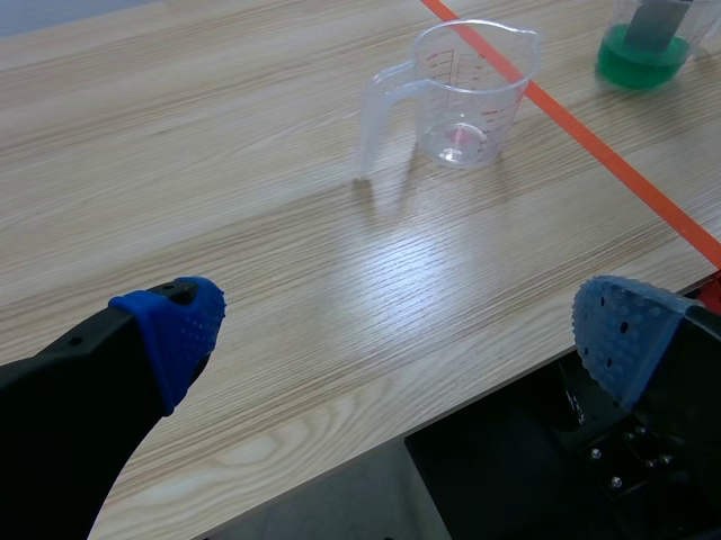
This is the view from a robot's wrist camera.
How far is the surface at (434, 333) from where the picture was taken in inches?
Roughly 11.7 inches from the viewpoint.
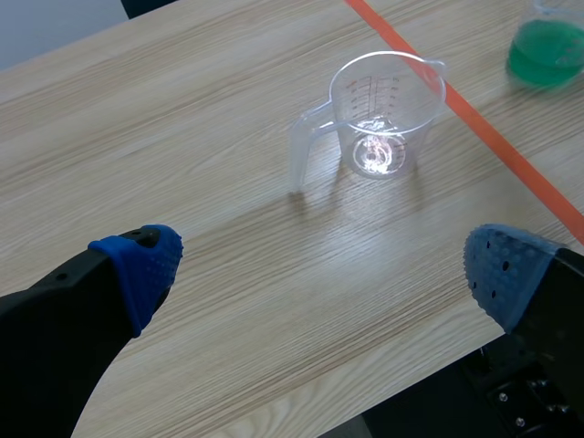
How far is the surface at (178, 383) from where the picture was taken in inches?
Roughly 11.5 inches from the viewpoint.
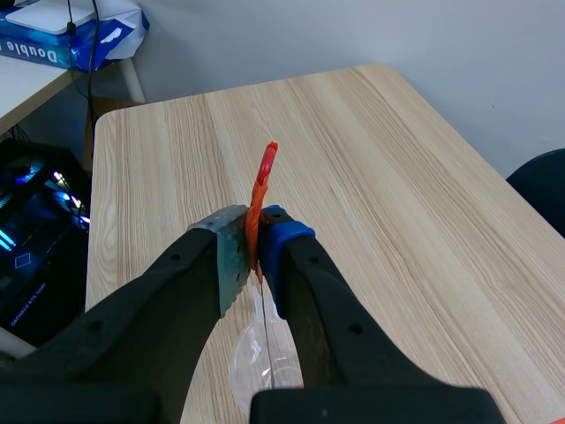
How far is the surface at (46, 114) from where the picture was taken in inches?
Roughly 40.1 inches from the viewpoint.
